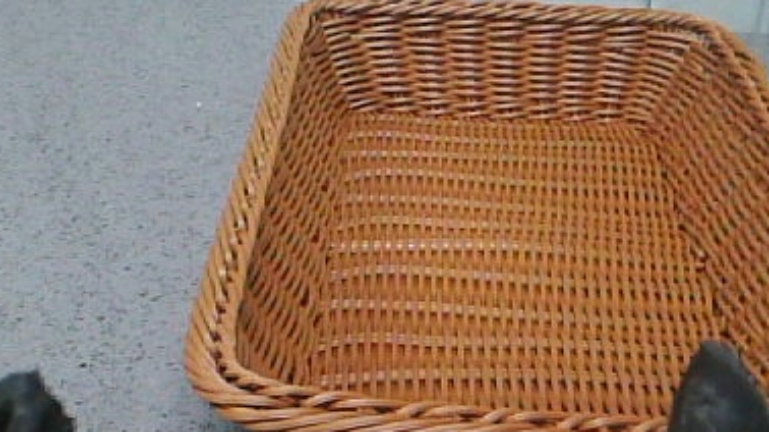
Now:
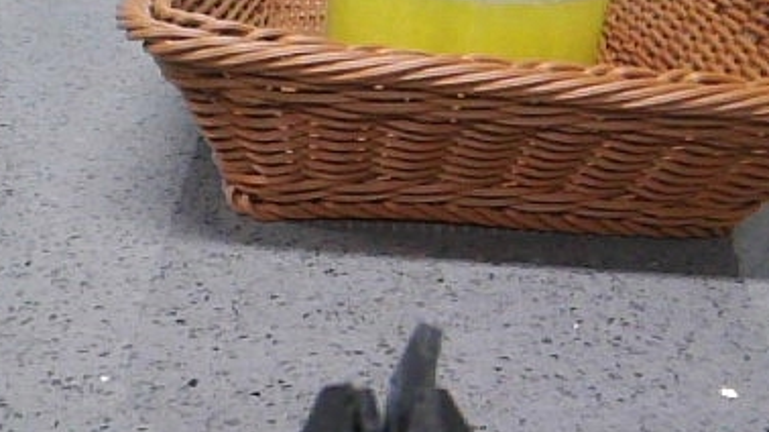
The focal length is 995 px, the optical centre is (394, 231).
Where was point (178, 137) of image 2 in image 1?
hidden
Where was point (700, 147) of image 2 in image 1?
out of view
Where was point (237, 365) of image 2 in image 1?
out of view
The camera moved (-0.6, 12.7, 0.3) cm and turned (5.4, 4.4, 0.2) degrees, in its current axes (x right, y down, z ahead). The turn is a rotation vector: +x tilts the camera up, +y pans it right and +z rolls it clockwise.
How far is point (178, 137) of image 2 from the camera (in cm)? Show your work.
In image 1: hidden, so can't triangulate
Depth by eye ≈ 37.4 cm
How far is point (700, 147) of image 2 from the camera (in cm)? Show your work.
In image 1: out of view, so can't triangulate
Depth by eye ≈ 29.7 cm
